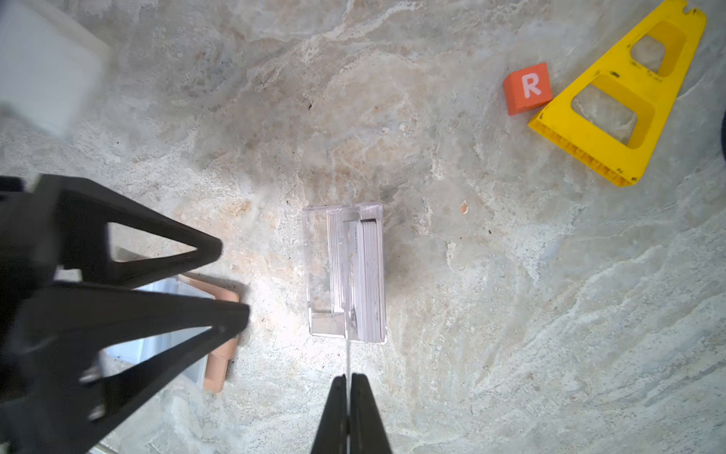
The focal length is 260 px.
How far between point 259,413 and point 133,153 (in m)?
0.310

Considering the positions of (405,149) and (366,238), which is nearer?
(366,238)

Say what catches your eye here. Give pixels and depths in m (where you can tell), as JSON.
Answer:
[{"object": "orange block", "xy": [528, 89], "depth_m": 0.240}, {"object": "card holder", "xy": [219, 368], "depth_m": 0.269}, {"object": "clear box", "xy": [345, 275]}]

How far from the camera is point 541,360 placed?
0.257m

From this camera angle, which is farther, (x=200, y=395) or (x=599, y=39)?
(x=200, y=395)

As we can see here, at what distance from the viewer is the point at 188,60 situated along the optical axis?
0.910 feet

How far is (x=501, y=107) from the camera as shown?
10.12 inches

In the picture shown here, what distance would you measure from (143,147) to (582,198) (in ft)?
1.507

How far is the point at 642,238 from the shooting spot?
0.828 feet

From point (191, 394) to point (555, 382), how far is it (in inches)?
15.51

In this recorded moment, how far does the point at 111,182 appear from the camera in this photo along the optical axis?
0.285 meters

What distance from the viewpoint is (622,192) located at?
253 millimetres

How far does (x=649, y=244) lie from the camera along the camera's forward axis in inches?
9.93

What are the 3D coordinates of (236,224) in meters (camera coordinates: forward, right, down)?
(0.275, -0.140, -0.002)

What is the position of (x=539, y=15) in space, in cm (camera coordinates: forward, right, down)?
(25.6, 16.3, -18.2)

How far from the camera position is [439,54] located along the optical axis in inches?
10.31

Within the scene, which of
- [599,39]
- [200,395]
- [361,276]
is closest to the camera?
[361,276]

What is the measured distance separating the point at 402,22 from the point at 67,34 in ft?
1.231
